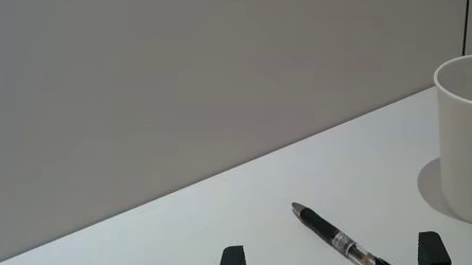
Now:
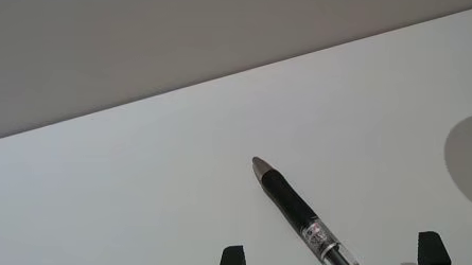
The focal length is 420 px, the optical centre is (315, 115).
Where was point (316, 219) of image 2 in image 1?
[339, 232]
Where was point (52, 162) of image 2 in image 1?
[158, 223]
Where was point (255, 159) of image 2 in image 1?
[293, 204]
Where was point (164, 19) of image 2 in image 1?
[222, 121]
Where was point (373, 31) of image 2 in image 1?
[361, 112]
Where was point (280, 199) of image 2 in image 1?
[314, 224]
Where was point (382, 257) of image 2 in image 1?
[384, 250]
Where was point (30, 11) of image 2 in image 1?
[145, 125]
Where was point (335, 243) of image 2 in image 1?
[353, 242]
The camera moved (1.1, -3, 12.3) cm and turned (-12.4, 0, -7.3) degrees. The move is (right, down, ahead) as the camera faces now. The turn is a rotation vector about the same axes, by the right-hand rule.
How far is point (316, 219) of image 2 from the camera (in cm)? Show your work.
Match in image 1: (339, 232)
Lens distortion: small
Corrected for the turn = (339, 232) rotated by (12.4, 0, 7.3) degrees = (329, 140)
Disparity in y = 140 - 219 = -79 px
Pixels from centre = 140 - 115 = 25 px
Depth = (focal length * move down - pixels from centre * move ahead) / disparity = (420 * (-3) - 25 * 12.3) / (-79) = (-1260 - 307.5) / (-79) = -1567.5 / (-79) = 19.8 cm
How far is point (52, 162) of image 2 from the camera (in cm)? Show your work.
Match in image 1: (158, 223)
Lens distortion: small
Corrected for the turn = (158, 223) rotated by (12.4, 0, 7.3) degrees = (156, 110)
Disparity in x = 156 - 52 = 104 px
Pixels from centre = 156 - 315 = -159 px
Depth = (focal length * move right - pixels from centre * move ahead) / disparity = (420 * 1.1 - (-159) * 12.3) / 104 = (462 - (-1955.7)) / 104 = 2417.7 / 104 = 23.2 cm
